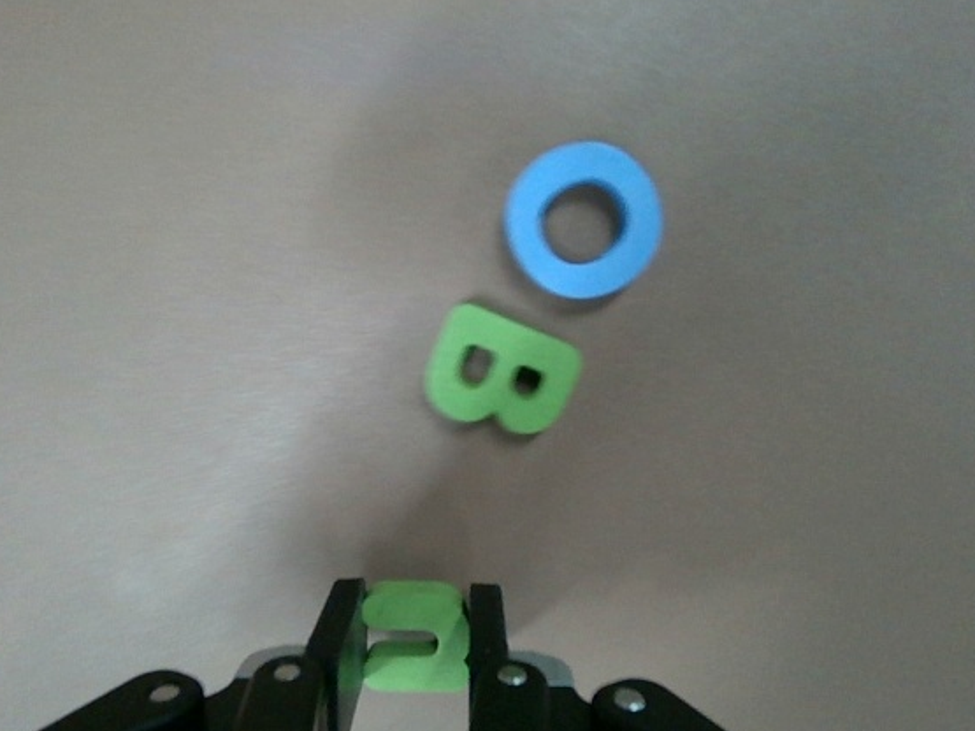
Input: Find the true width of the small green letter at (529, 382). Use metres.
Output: 0.022 m
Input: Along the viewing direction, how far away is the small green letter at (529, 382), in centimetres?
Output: 15.5 cm
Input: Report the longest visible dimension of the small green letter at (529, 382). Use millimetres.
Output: 31 mm
